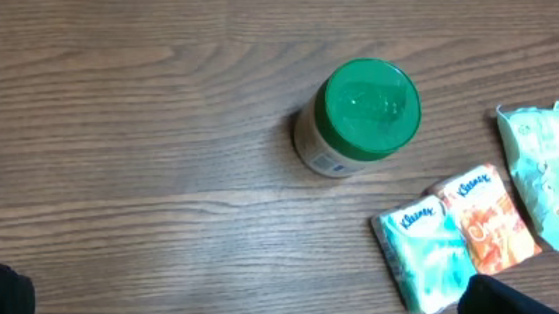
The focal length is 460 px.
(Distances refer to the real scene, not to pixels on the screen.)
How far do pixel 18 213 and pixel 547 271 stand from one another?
1.350 ft

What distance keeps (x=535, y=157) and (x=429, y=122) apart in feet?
0.281

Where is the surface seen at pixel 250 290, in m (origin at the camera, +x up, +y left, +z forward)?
(-0.097, 0.022, 0.335)

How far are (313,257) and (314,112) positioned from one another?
0.114 meters

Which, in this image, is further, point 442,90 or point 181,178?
point 442,90

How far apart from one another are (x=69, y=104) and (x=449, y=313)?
0.332 metres

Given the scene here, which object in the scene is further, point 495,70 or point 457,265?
point 495,70

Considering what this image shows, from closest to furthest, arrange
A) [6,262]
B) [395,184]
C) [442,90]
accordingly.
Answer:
[6,262] → [395,184] → [442,90]

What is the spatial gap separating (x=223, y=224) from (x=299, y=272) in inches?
2.61

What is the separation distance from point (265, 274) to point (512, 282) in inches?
7.81

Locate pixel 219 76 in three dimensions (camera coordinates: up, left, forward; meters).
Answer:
(0.066, 0.050, 0.369)

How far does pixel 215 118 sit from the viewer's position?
360 mm

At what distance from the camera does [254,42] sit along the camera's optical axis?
0.382 m

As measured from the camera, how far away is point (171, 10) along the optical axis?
373mm

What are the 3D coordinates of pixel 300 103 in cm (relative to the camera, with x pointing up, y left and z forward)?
(4.5, -1.6, 37.7)

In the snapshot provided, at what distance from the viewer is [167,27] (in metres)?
0.369

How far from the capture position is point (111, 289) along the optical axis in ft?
1.035

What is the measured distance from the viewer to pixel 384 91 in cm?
29.9

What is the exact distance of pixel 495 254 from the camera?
34.9cm

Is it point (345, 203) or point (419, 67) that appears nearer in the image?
point (345, 203)

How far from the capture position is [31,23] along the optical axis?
346mm

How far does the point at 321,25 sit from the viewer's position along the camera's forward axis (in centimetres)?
39.9

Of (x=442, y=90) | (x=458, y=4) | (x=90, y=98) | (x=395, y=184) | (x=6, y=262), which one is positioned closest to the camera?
(x=6, y=262)
